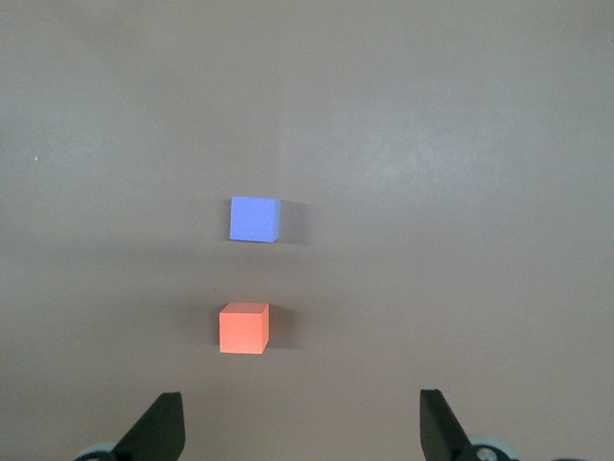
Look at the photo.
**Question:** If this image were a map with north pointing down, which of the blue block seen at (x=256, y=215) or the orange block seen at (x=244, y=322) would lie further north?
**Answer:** the orange block

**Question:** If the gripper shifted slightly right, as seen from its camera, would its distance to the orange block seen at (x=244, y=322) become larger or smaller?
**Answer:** larger

